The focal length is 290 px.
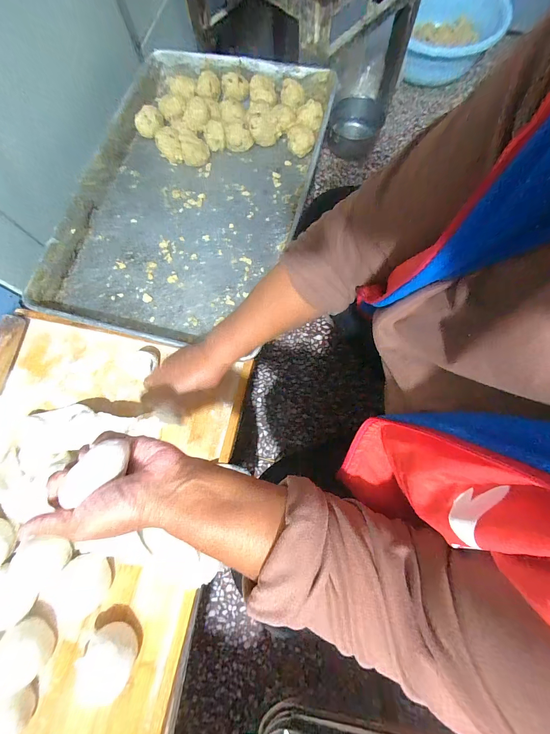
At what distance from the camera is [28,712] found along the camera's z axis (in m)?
0.372

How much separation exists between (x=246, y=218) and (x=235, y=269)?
108mm

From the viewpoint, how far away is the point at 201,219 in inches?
21.19

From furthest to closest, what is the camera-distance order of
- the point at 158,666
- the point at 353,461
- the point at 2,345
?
the point at 2,345 → the point at 158,666 → the point at 353,461

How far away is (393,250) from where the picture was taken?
0.858 ft

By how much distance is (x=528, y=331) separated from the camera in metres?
0.145

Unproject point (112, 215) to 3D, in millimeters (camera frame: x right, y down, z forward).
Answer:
(-305, -285, 548)

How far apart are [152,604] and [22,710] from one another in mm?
183

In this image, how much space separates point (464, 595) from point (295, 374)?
0.577 metres

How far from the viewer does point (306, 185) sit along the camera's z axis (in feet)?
1.641

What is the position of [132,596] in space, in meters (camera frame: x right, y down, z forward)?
(-0.202, 0.326, 0.415)

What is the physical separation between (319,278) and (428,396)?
0.166 metres

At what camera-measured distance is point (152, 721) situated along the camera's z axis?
14.39 inches

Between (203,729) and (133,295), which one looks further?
(203,729)

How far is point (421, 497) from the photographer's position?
7.69 inches

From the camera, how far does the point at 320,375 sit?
0.734 m

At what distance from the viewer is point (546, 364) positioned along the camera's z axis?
13.7cm

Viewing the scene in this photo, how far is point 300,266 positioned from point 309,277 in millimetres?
15

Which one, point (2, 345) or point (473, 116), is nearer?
point (473, 116)

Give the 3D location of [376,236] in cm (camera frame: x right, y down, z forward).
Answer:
(9.3, -11.9, 26.6)

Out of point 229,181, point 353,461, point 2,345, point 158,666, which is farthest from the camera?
point 229,181

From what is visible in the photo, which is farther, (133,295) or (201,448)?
(133,295)

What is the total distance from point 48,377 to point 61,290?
15.4 centimetres
